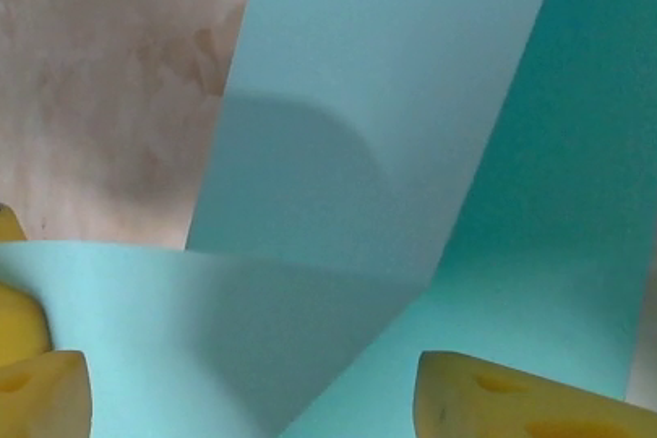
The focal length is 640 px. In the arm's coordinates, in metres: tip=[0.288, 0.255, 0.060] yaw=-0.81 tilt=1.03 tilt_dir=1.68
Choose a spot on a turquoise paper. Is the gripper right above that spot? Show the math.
Turquoise paper: at (536, 291)
Where the gripper would land: (453, 340)
Offset right in the picture ~ 0.017 m
Offset up in the picture ~ 0.012 m
Picture right, in the arm's axes = (cos(yaw), sin(yaw)) = (cos(-0.81), sin(-0.81)) = (0.689, -0.724)
Picture up, in the arm's axes = (-sin(yaw), cos(yaw)) = (0.724, 0.689)
Move = offset right * picture right + offset up * picture up = 0.017 * (0.689, -0.724) + 0.012 * (0.724, 0.689) = (0.020, -0.004) m
Target = tip + move = (0.288, 0.255) + (0.020, -0.004) = (0.308, 0.251) m
Length of the move = sqrt(0.020**2 + (-0.004)**2) = 0.02040 m
Lined up (within 0.02 m)? 0.02040 >= 0.02, so no
